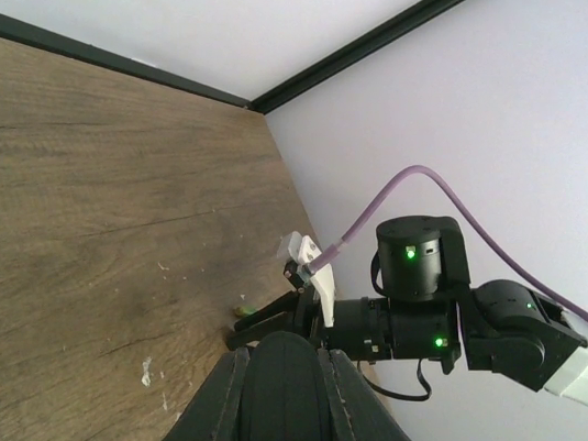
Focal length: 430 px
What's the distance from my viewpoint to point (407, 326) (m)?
Depth: 0.376 m.
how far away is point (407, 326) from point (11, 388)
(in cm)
Best guess: 29.3 cm.
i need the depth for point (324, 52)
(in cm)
Roughly 75.7 cm from the viewpoint.
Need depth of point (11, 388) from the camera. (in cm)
It's 23.5 cm away.
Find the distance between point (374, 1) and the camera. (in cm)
65.1 cm from the camera.
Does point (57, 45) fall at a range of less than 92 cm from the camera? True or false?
True
